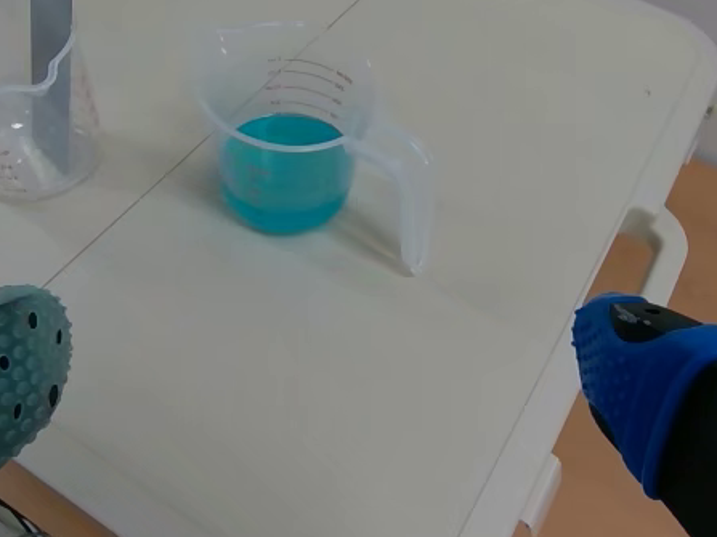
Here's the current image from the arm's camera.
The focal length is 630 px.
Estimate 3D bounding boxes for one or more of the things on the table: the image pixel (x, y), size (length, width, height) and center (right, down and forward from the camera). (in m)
empty clear measuring cup: [292, 111]; [0.126, 0.091, 0.081]; [-0.027, -0.059, 0.346] m

